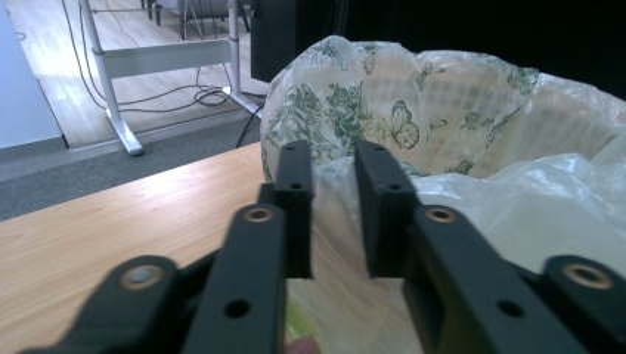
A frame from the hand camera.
<question>how far apart point (257, 44) and point (87, 275)
Measure in inches. Just the number.</question>
<answer>78.8</answer>
<question>Locate the bag with one point.</question>
<answer>(443, 111)</answer>
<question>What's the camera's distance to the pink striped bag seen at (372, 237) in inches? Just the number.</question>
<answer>Not visible.</answer>
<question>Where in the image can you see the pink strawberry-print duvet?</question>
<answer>Pink strawberry-print duvet not visible.</answer>
